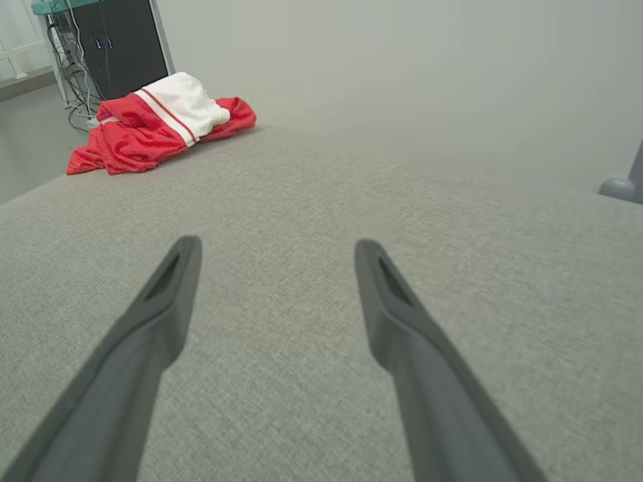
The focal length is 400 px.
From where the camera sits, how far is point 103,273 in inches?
10.83

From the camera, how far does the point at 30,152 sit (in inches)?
71.85

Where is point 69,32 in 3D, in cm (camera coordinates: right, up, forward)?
(-119.4, 99.3, 169.5)

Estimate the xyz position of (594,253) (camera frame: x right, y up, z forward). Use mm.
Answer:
(173, -8, 263)

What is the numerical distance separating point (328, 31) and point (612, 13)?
409 millimetres

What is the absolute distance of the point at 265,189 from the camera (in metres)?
0.36

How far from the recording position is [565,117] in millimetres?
556

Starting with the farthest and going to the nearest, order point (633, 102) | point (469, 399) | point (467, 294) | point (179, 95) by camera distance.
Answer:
point (633, 102) > point (179, 95) > point (467, 294) > point (469, 399)

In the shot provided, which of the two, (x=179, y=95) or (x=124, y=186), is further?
(x=179, y=95)

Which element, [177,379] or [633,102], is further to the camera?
[633,102]

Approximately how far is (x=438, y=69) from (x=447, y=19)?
70 millimetres

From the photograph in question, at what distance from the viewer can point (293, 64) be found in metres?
0.77

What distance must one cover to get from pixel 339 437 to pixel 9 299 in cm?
25.8

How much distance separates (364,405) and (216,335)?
0.298 feet

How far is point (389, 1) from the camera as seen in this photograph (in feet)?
1.98

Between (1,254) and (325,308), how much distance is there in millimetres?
296

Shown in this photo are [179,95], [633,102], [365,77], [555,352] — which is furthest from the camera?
[365,77]

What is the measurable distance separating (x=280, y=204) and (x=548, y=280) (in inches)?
7.78

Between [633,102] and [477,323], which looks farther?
[633,102]

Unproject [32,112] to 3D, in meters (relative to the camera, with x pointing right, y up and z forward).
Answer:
(-1.670, 0.746, 2.067)

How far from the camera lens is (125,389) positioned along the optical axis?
0.209 ft

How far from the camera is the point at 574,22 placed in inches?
19.44

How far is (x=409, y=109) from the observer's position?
67.9 centimetres
